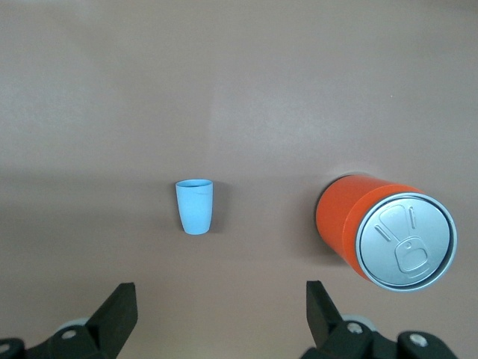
If this photo were flipped horizontally, left to right, would the grey lid be on the right or left side of the light-blue cup?
Answer: Left
Turned a quarter turn counterclockwise, would the grey lid sit above the light-blue cup in the picture?
Answer: Yes
